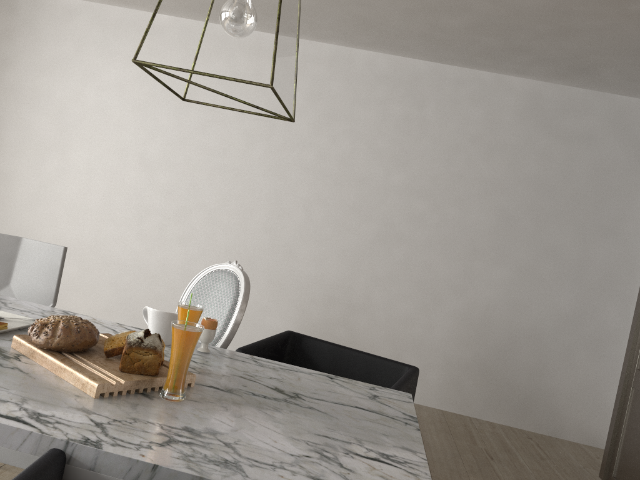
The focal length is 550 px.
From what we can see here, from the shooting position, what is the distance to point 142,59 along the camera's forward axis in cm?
413

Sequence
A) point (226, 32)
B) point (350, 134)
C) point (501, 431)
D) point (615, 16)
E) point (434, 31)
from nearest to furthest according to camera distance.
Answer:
point (226, 32) → point (615, 16) → point (434, 31) → point (501, 431) → point (350, 134)

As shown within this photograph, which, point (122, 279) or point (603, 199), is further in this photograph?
point (122, 279)

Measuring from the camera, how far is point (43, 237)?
419 cm

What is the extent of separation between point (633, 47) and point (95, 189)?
143 inches

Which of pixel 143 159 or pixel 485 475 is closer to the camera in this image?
pixel 485 475

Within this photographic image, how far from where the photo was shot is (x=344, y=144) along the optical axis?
156 inches

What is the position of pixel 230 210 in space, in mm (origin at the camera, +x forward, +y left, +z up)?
(4044, 654, 217)

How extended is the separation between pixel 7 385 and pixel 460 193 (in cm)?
327

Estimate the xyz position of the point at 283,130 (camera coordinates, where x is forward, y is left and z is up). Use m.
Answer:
(4.01, 0.26, 0.79)

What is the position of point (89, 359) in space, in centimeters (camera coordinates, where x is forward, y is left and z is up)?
(125, 52, -27)

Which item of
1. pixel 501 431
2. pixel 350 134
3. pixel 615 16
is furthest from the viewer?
pixel 350 134

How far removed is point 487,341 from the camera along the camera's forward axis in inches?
151

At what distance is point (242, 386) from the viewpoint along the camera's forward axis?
4.58ft

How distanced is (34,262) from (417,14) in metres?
2.42

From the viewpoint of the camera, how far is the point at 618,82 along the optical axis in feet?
11.7

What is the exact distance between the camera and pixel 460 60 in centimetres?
376

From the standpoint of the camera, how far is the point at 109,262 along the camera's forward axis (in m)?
4.13

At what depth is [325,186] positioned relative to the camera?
397 cm

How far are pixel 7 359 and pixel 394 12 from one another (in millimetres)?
2813

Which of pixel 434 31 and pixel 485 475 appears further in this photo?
pixel 434 31

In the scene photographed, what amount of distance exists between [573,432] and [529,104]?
89.1 inches

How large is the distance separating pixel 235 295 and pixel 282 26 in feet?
3.69
